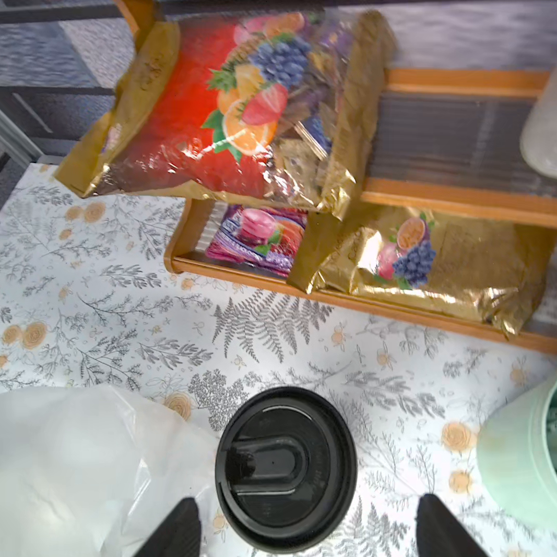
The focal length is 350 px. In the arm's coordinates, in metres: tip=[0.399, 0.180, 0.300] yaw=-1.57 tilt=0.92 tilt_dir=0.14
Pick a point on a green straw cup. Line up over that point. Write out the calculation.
Green straw cup: at (524, 486)
Where the gripper would land: (344, 504)
Gap right in the picture ≈ 0.122 m
Gap up in the picture ≈ 0.011 m
Picture right, in the arm's axes = (cos(yaw), sin(yaw)) = (cos(-1.57), sin(-1.57)) = (0.001, -1.000)
Picture up, in the arm's axes = (-sin(yaw), cos(yaw)) = (1.000, 0.001)
Move = gap right × picture right + gap up × picture up = 0.122 × (0.001, -1.000) + 0.011 × (1.000, 0.001) = (0.011, -0.122) m
Goal = tip + move = (0.399, 0.180) + (0.011, -0.122) = (0.410, 0.058) m
Distance to move = √(0.011² + (-0.122)²) = 0.122 m
Lined up already (within 0.02 m)? 0.122 ≥ 0.02, so no
